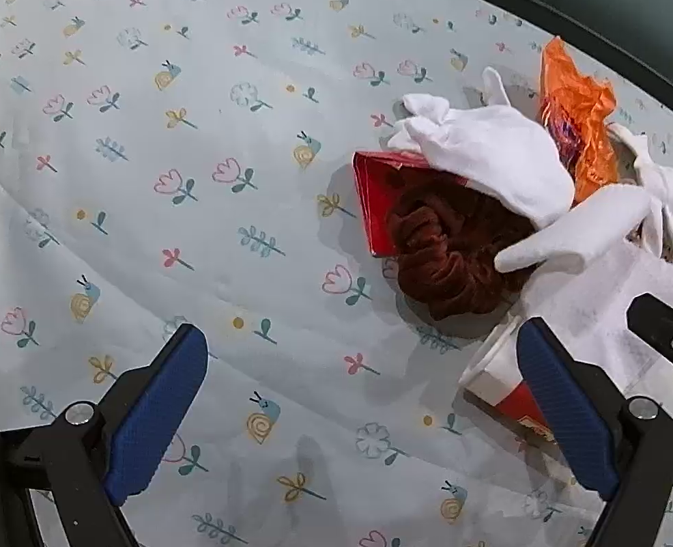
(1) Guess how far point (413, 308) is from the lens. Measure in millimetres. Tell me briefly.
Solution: From where the picture was taken, point (413, 308) is about 200 mm away.
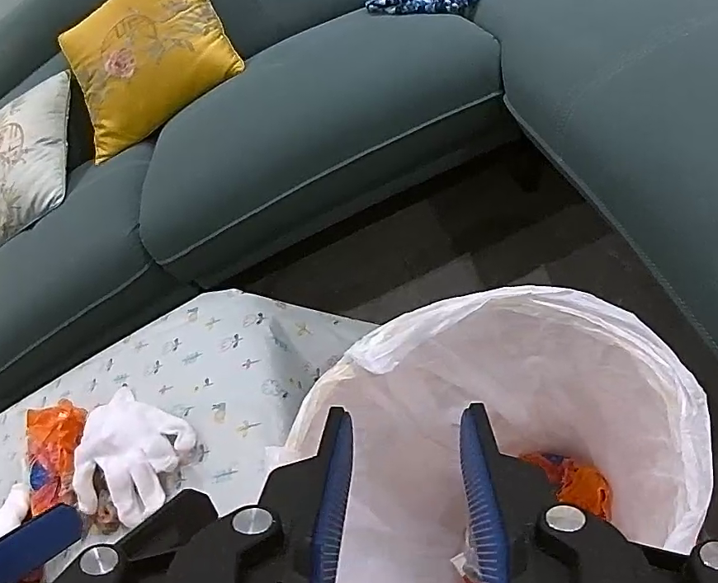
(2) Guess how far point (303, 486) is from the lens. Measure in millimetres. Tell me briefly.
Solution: From where the picture was taken, point (303, 486) is about 94 mm away.
